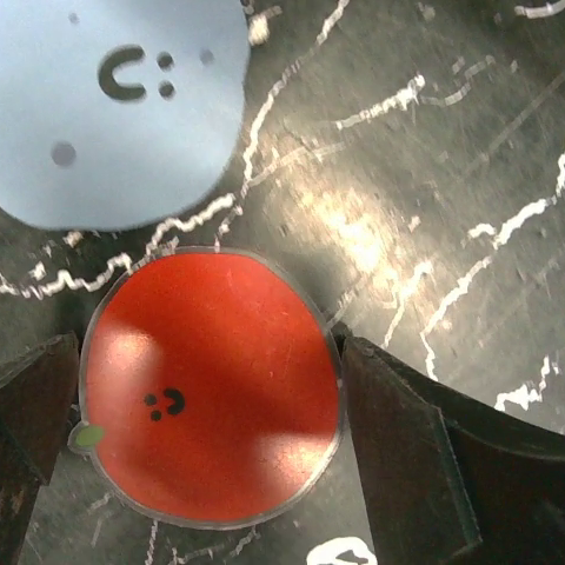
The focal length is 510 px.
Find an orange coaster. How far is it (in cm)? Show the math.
Location: (205, 432)
Opposite edges: (191, 527), (231, 253)
Size in the image = √((231 - 191)² + (527 - 253)²) = 277 px
Actual size ≈ 8.6 cm
Depth = focal length · actual size / size in the image = 510 · 8.6 / 277 = 15.8 cm
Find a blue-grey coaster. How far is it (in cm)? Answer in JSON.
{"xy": [94, 82], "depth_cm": 14.0}
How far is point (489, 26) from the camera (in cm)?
13.8
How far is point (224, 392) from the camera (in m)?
0.147
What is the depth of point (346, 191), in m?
0.146
